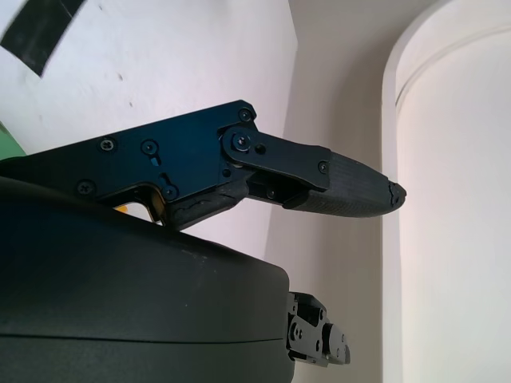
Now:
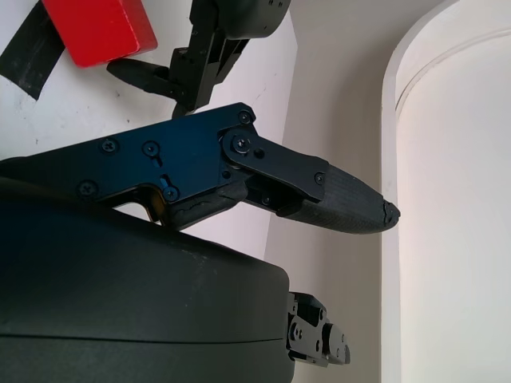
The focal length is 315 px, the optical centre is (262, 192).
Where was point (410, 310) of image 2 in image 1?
[414, 305]
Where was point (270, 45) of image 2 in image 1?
[269, 42]
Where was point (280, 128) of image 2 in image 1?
[281, 125]
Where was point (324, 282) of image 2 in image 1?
[327, 276]
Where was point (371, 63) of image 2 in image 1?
[371, 59]
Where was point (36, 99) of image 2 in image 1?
[39, 75]
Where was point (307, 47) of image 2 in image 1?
[307, 44]
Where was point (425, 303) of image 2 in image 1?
[428, 297]
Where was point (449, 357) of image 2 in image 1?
[453, 351]
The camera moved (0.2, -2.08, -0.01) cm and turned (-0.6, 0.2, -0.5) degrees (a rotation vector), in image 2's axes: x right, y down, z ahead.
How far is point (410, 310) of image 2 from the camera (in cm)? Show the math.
Same point in image 1: (414, 305)
Lens distortion: small
Corrected for the turn = (414, 305) rotated by (0.6, -0.2, 0.5) degrees = (411, 302)
Parallax in y = 302 - 310 = -8 px, too small to triangulate
Estimated depth ≈ 79.8 cm
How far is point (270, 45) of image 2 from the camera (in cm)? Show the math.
Same point in image 1: (269, 42)
Lens distortion: small
Corrected for the turn = (269, 42) rotated by (0.6, -0.2, 0.5) degrees = (269, 38)
Parallax in y = 38 - 45 = -7 px, too small to triangulate
Estimated depth ≈ 73.6 cm
